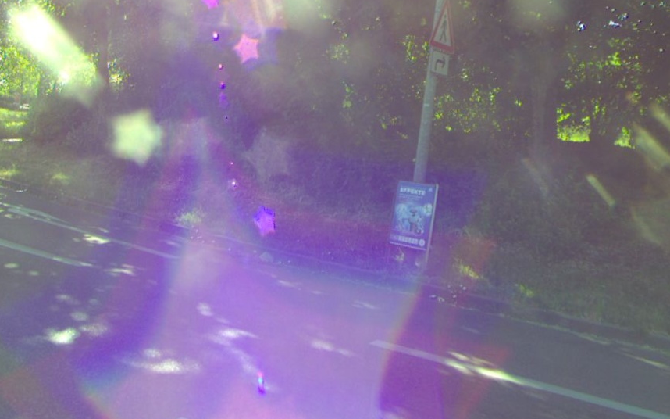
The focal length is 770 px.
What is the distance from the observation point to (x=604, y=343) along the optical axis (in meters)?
8.89

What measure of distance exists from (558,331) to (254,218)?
6262 millimetres

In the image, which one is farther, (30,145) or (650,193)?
(30,145)

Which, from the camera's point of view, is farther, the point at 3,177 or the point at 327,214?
the point at 3,177

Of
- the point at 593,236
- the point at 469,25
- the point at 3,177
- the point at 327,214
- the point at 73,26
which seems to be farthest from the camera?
the point at 73,26

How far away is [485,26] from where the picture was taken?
11526 mm

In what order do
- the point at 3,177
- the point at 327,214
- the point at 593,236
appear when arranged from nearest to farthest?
1. the point at 593,236
2. the point at 327,214
3. the point at 3,177

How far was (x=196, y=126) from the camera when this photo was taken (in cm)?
1662

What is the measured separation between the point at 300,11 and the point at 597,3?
504 centimetres

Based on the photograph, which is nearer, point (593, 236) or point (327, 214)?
point (593, 236)

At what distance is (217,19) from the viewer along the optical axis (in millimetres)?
13648

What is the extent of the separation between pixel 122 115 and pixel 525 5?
1143cm

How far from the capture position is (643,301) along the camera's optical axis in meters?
10.5

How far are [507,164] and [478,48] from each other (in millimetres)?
2018

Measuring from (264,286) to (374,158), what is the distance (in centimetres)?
642

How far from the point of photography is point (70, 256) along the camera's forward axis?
8.67m

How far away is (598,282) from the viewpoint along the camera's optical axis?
37.8 ft

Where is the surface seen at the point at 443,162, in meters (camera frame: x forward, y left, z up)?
(14.36, -1.92, 0.84)

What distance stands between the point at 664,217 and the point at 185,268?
8.39 metres

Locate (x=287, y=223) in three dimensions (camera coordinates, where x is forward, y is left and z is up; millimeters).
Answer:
(13838, 878, -224)

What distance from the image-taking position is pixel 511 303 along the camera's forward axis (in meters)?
9.76

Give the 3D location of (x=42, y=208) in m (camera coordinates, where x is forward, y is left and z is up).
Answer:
(12.85, 5.07, 0.00)

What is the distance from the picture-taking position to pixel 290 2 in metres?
14.1
